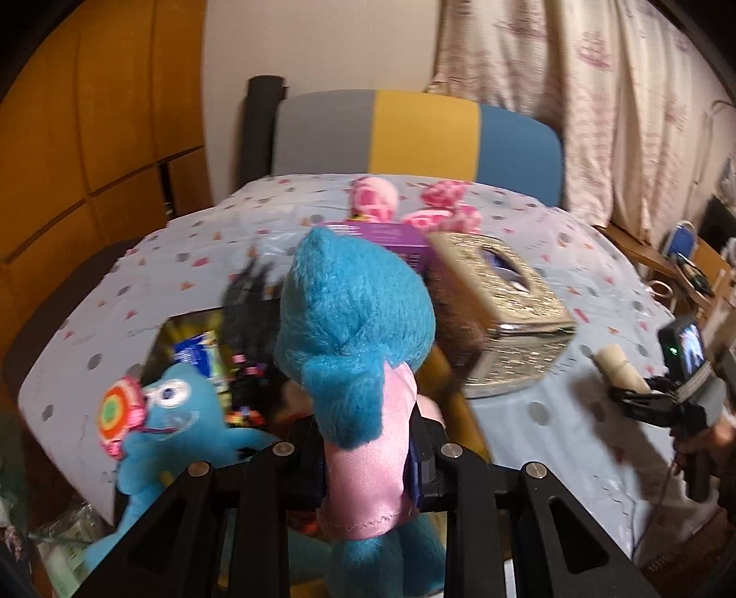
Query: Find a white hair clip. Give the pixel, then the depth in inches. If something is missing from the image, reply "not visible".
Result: not visible
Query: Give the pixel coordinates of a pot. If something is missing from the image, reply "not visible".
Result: not visible
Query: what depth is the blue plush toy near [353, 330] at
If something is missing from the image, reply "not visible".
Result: About 3 inches.
